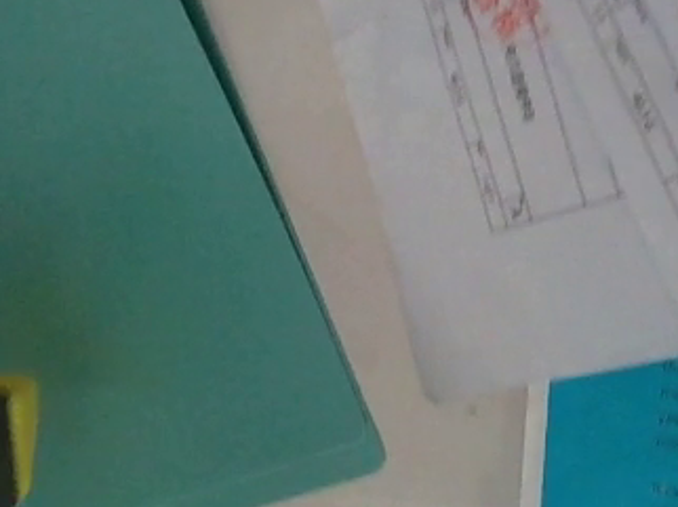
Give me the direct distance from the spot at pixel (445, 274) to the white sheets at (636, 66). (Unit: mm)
approximately 72 mm
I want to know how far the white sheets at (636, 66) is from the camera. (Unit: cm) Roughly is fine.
approximately 19 cm
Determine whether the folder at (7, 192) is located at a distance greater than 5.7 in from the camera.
yes
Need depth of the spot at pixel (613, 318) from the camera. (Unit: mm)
approximately 205 mm
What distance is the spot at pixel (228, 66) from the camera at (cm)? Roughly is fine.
approximately 25 cm
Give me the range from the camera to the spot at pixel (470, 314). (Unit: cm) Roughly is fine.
approximately 22 cm
